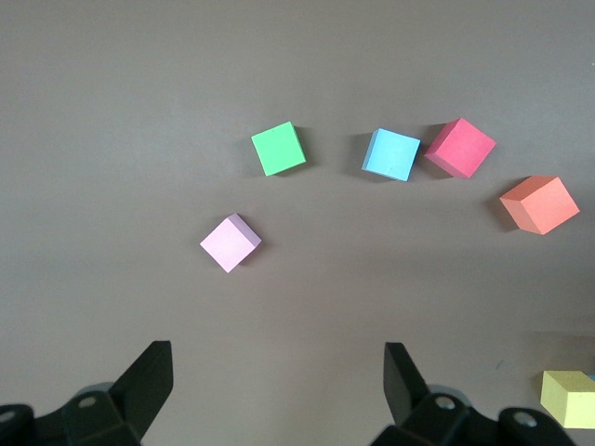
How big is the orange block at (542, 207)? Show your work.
Physical size: about 8.3 cm
Edge pixels: (524, 181), (555, 227)
Size in the image = sqrt((555 - 524)^2 + (227 - 181)^2) = 55 px
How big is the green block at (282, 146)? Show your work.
Physical size: about 6.2 cm
Edge pixels: (258, 156), (299, 141)
Size in the image = sqrt((299 - 258)^2 + (156 - 141)^2) = 44 px
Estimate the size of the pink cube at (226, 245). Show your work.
Physical size: about 7.4 cm
Edge pixels: (213, 258), (248, 226)
Size in the image = sqrt((248 - 213)^2 + (258 - 226)^2) = 47 px
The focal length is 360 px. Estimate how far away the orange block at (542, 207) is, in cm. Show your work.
Depth = focal length * physical size / size in the image = 360 * 8.3 / 55 = 54.3 cm
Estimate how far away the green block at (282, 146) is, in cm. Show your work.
Depth = focal length * physical size / size in the image = 360 * 6.2 / 44 = 50.7 cm
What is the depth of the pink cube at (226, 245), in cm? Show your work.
Depth = focal length * physical size / size in the image = 360 * 7.4 / 47 = 56.7 cm
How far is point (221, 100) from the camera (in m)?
0.564
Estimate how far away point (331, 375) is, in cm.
62.7
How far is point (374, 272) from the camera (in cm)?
59.5
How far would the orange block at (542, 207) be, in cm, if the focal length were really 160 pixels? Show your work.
Depth = focal length * physical size / size in the image = 160 * 8.3 / 55 = 24.1 cm
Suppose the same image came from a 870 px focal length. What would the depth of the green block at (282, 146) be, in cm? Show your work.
Depth = focal length * physical size / size in the image = 870 * 6.2 / 44 = 122.6 cm
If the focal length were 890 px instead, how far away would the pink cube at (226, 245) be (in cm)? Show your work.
Depth = focal length * physical size / size in the image = 890 * 7.4 / 47 = 140.1 cm
